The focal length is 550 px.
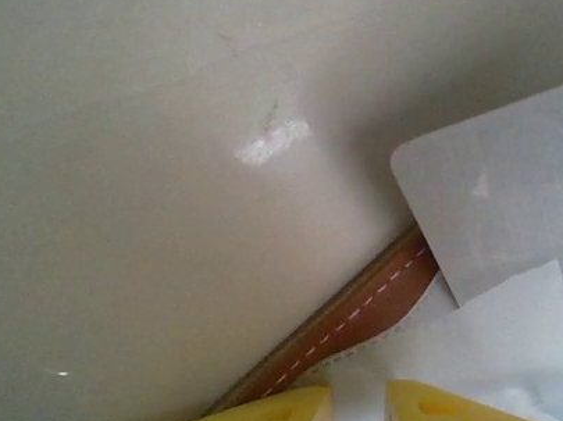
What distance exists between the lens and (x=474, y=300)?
0.093m

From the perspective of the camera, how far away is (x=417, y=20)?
0.073 metres

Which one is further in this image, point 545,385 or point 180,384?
point 545,385

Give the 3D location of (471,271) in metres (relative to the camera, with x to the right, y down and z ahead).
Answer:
(0.031, 0.010, 0.088)

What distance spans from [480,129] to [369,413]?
0.056 meters

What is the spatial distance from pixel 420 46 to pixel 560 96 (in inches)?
0.81

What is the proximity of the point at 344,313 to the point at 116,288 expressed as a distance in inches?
1.40

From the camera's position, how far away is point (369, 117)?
7.6 centimetres

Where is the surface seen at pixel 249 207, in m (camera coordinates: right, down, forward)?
(-0.004, 0.000, 0.073)

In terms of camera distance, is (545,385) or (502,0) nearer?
(502,0)

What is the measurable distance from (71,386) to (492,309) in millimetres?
68

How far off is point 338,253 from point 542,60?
48 mm

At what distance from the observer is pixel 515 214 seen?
0.079m

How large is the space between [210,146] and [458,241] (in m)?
0.041

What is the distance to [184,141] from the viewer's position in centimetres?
6.6

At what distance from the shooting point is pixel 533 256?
0.277 feet

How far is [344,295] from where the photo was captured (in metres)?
0.087

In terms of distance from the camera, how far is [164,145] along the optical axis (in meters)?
0.065

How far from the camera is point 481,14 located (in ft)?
0.256

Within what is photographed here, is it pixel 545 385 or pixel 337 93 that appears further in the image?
pixel 545 385

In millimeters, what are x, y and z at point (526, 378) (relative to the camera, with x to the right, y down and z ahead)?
(49, 34, 106)
